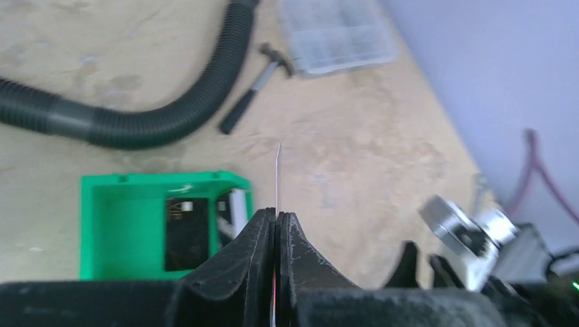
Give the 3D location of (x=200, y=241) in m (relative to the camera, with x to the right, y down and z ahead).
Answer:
(-0.108, 0.095, 0.400)

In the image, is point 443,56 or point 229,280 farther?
point 443,56

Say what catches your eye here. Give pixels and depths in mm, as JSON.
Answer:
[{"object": "green bin", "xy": [118, 230], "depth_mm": 369}]

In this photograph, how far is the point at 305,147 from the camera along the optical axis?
0.504 meters

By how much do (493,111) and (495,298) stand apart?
0.477m

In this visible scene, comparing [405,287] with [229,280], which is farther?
[405,287]

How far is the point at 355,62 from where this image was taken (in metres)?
0.543

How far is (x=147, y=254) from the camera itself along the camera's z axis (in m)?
0.375

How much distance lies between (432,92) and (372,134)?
0.209 m

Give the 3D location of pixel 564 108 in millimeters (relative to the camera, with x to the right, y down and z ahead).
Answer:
(465, -94, 540)

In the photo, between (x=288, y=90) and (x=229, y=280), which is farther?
(x=288, y=90)

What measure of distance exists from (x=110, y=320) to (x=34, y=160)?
0.413 m

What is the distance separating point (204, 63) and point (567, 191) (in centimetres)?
67.5

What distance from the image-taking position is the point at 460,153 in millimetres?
655

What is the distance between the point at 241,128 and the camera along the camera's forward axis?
46.7 centimetres

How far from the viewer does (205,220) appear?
40.9 centimetres

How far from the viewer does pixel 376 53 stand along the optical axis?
570mm

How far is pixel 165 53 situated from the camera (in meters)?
0.448
